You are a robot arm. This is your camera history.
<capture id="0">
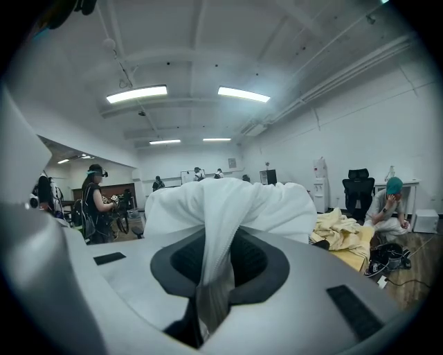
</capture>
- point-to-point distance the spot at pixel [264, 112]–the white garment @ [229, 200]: 4.12 metres
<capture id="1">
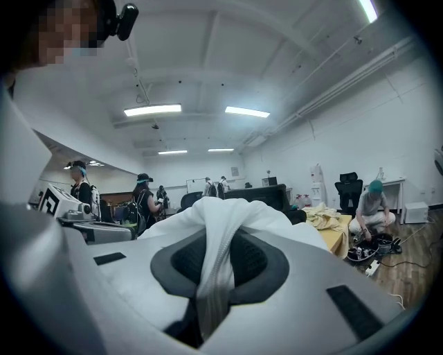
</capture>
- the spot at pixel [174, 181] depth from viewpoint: 5.14 metres
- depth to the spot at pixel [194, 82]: 2.08 metres
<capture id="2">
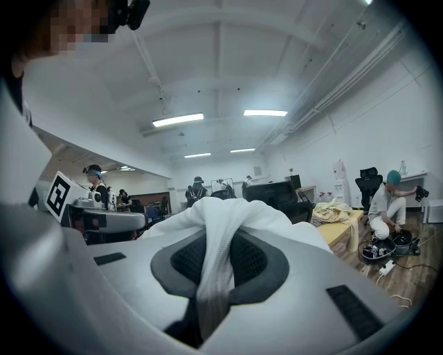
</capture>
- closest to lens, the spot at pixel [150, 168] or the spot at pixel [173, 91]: the spot at pixel [173, 91]
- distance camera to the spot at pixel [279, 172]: 5.00 metres
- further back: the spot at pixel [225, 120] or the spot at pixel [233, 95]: the spot at pixel [225, 120]
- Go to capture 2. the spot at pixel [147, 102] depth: 2.22 metres
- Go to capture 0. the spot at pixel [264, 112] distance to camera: 3.22 metres
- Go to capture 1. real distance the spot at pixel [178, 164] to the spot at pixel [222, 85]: 4.16 metres
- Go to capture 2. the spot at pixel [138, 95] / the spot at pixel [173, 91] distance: 0.95 metres
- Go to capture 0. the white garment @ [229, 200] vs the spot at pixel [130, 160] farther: the spot at pixel [130, 160]
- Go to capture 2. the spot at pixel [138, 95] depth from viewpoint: 1.88 metres
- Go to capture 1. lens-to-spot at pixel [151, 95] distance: 2.07 metres
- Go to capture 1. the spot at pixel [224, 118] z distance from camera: 3.54 metres
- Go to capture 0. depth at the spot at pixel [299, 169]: 2.77 metres
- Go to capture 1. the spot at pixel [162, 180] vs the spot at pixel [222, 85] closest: the spot at pixel [222, 85]
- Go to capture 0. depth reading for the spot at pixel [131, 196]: 4.11 metres
